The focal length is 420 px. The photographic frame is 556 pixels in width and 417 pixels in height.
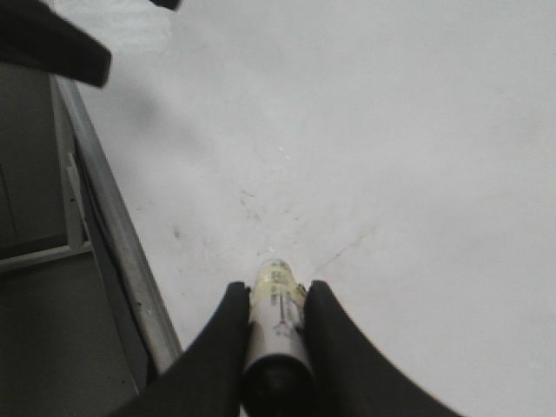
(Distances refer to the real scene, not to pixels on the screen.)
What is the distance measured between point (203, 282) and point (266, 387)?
21.2 cm

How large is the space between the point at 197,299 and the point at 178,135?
139mm

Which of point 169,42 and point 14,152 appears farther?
point 14,152

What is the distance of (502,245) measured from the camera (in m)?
0.216

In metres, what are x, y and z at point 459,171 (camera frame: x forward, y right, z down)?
(0.238, 0.099, -0.016)

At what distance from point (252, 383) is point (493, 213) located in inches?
7.25

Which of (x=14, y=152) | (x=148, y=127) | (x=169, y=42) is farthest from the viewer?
(x=14, y=152)

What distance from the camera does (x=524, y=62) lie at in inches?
9.53

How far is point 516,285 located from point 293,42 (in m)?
0.231

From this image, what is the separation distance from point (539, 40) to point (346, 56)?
0.118 m

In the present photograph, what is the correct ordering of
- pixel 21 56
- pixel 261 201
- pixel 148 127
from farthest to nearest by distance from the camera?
pixel 148 127 → pixel 261 201 → pixel 21 56

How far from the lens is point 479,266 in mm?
217

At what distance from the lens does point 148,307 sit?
293mm

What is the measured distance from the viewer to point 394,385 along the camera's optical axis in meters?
0.068

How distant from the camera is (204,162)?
12.87 inches

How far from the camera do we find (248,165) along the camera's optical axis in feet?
1.008

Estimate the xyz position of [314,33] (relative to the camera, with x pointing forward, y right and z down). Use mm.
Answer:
(325, 25, -126)

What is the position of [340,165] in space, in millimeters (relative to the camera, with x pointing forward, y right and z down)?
(274, 38, -22)

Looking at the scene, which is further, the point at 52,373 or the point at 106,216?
the point at 52,373

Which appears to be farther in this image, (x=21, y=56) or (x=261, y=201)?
(x=261, y=201)

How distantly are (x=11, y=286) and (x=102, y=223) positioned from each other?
111.6 cm

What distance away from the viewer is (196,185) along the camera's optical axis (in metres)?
0.322

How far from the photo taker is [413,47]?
27.9 centimetres
